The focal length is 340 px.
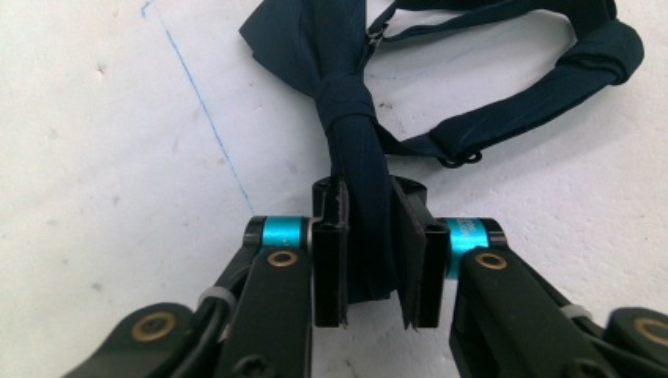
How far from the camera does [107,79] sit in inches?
5.62

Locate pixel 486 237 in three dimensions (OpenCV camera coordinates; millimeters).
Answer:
(34, 11, 76)

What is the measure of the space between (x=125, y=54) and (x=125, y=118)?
31mm

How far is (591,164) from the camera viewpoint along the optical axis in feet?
0.375

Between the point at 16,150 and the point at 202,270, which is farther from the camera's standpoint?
the point at 16,150

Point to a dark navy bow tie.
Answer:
[347, 95]

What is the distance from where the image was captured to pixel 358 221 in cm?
9.0

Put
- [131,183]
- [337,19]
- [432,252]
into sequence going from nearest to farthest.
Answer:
[432,252], [337,19], [131,183]

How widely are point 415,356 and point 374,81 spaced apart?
97mm

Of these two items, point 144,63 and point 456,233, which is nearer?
point 456,233

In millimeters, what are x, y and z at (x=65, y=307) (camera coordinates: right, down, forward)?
(-94, 42, 119)

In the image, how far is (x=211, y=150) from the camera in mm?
129

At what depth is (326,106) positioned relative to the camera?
0.326 ft

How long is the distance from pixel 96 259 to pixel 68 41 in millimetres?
100

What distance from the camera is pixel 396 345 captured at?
10.6cm

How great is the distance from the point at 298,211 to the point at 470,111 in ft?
0.235

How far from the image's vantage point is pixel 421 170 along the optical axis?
0.118m

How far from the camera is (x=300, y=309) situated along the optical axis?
0.182 feet
